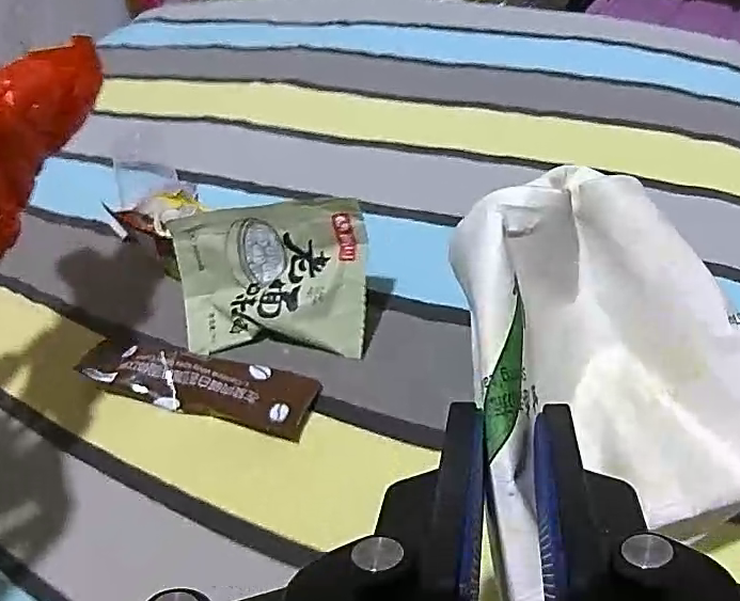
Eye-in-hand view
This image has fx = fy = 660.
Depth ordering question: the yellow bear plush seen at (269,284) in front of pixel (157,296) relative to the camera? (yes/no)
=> I can't tell, because I don't see any yellow bear plush.
Where in the image can you see a white paper bag?
=> (614,335)
